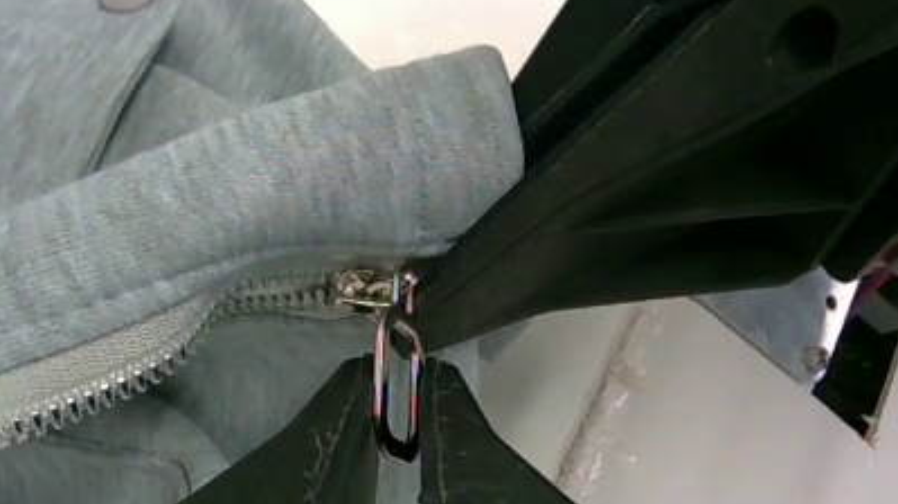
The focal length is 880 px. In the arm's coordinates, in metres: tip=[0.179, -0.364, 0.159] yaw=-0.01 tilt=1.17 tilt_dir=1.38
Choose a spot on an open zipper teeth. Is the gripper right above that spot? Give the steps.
Open zipper teeth: pixel (25, 417)
Where the gripper would land: (398, 380)
Gap right in the image ≈ -0.057 m
Gap up in the image ≈ -0.008 m
Image right, in the arm's axes = (cos(yaw), sin(yaw)) = (cos(-0.01), sin(-0.01)) = (1.000, -0.010)
Image up, in the arm's axes = (-sin(yaw), cos(yaw)) = (0.010, 1.000)
Move = gap right · image right + gap up · image up = -0.057 · (1.000, -0.010) + (-0.008) · (0.010, 1.000) = (-0.057, -0.007) m
Goal = tip + move = (0.179, -0.364) + (-0.057, -0.007) = (0.122, -0.371) m
Length of the move = √((-0.057)² + (-0.007)²) = 0.057 m
Lined up (within 0.02 m)? 0.057 ≥ 0.02, so no
